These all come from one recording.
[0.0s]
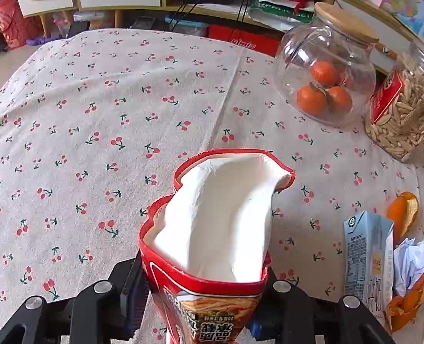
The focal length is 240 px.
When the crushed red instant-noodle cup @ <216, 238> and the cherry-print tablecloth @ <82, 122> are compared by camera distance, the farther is the cherry-print tablecloth.
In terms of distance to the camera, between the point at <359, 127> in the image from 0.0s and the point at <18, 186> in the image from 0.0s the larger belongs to the point at <359, 127> in the image from 0.0s.
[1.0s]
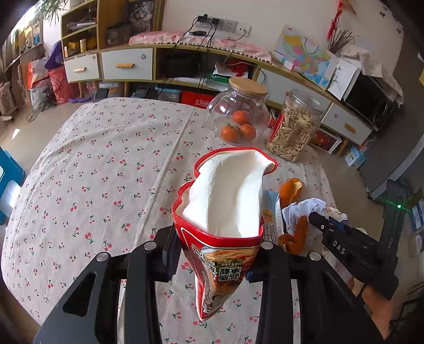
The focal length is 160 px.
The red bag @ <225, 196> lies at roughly 0.087 m from the camera.
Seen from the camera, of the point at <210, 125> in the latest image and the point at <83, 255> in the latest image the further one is the point at <210, 125> in the latest image.
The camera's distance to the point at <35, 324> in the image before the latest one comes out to 0.047 m.
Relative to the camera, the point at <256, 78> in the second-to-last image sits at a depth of 0.294 m.
